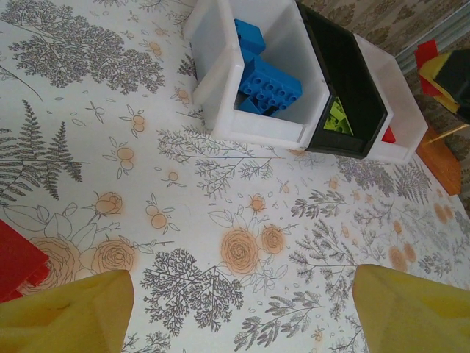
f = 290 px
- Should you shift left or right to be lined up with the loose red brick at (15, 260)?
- Relative to the gripper, the loose red brick at (15, 260) is on the left.
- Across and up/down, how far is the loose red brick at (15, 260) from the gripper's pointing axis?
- To center the loose red brick at (15, 260) on the tool axis, the gripper moves 4.5 inches to the left and 1.1 inches down.
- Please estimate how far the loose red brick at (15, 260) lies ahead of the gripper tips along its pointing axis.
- Only counting the approach direction, the loose red brick at (15, 260) is forward of the fingertip plane by 1.6 inches.
